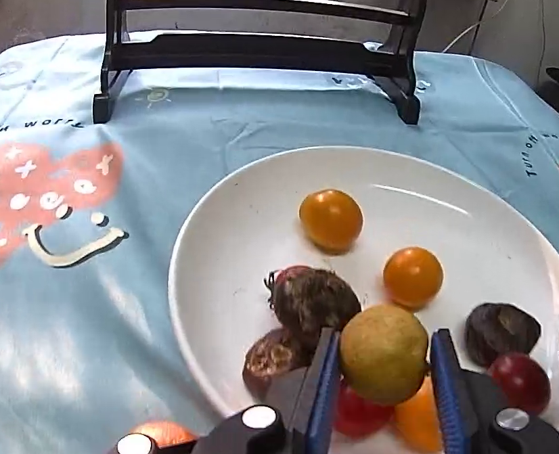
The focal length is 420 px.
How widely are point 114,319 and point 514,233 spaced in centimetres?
28.2

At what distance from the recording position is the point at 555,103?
3.665ft

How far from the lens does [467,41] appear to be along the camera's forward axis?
1.02m

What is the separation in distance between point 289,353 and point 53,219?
20.1 centimetres

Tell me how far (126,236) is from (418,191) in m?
0.22

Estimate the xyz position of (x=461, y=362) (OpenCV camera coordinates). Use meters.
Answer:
(0.101, 0.078, 0.212)

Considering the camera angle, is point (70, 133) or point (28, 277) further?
point (70, 133)

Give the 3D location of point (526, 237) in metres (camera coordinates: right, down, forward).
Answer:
(0.182, 0.007, 0.271)

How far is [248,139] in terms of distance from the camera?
1.215ft

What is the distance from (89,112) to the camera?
15.52 inches

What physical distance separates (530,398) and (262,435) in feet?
0.51

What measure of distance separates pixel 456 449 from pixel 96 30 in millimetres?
1156

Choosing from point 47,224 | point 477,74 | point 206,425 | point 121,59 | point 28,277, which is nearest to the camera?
point 206,425

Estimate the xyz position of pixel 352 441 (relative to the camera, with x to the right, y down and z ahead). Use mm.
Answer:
(30, 101, 176)

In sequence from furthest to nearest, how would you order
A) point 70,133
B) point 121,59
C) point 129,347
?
point 121,59, point 70,133, point 129,347

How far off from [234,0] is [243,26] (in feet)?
2.10

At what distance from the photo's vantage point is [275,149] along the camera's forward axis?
1.195ft

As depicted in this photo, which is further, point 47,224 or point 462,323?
point 47,224

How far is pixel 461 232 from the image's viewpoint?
296 millimetres

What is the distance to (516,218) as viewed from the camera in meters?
0.28

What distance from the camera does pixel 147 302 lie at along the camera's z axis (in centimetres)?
23.4

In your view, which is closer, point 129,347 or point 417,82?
point 129,347

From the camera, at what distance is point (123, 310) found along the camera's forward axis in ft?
0.74
